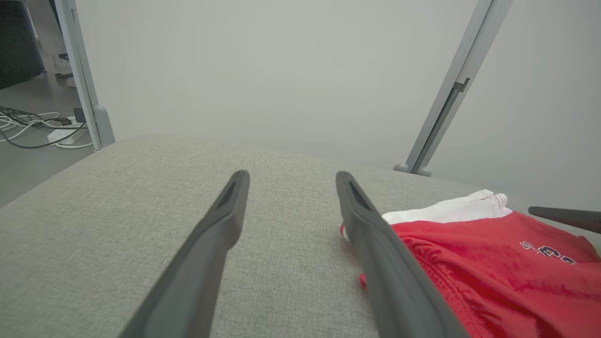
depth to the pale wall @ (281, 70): 613 mm
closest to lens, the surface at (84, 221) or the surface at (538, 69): the surface at (84, 221)
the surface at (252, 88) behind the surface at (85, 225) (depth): 431 mm
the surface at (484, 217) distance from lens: 286 mm
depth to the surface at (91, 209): 233 mm
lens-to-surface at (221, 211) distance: 81 mm
